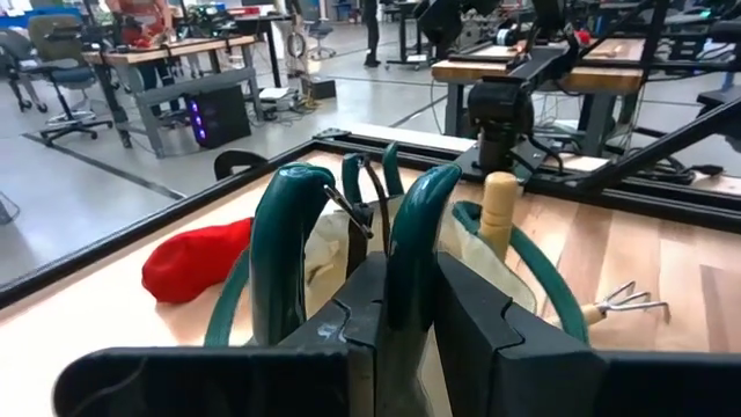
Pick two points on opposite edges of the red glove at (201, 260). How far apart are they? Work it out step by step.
True size ≈ 6.4 cm
Edge pixels: (185, 232), (215, 283)
Apparent size = √((215 − 185)² + (283 − 232)²) = 59 px
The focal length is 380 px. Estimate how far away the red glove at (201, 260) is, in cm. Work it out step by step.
Depth = focal length × true size / apparent size = 380 × 6.4 / 59 = 41.2 cm
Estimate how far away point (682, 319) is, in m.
0.351
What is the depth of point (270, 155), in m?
3.076
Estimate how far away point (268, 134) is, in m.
3.569
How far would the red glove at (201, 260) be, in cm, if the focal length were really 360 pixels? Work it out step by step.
Depth = focal length × true size / apparent size = 360 × 6.4 / 59 = 39.1 cm
